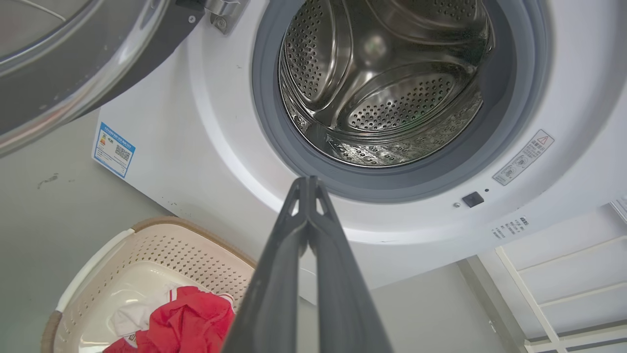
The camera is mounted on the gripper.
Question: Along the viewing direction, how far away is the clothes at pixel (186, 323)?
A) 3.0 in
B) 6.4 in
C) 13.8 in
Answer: C

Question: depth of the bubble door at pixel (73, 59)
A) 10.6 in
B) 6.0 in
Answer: B

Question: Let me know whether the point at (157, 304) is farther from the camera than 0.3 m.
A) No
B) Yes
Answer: B

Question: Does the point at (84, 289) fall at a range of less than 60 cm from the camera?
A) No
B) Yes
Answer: B

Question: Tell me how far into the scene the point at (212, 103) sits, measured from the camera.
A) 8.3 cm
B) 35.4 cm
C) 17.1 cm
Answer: B

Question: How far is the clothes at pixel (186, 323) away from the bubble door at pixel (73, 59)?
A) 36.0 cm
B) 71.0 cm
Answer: A

